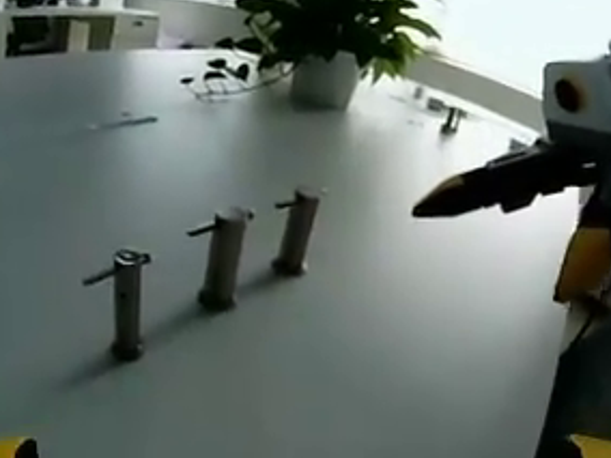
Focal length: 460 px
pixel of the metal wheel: not in the image
pixel of the potted plant: 330,11
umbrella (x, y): not found
